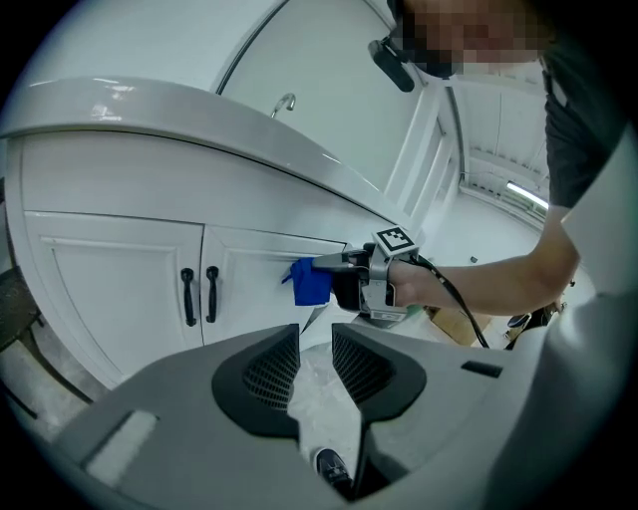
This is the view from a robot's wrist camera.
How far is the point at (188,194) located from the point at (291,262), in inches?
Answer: Just about 8.1 in.
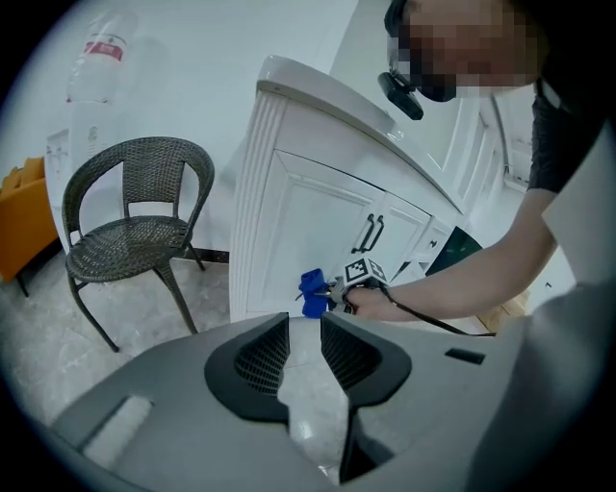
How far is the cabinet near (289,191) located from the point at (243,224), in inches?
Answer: Just about 4.5 in.
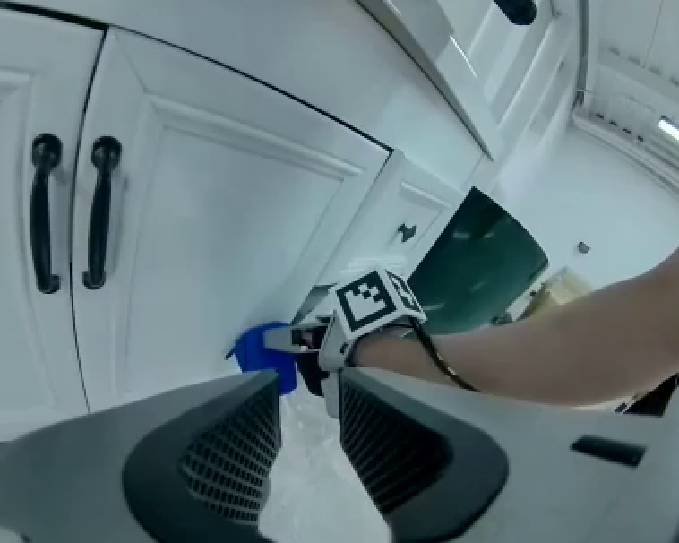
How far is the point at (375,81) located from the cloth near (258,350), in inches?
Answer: Just about 13.8 in.
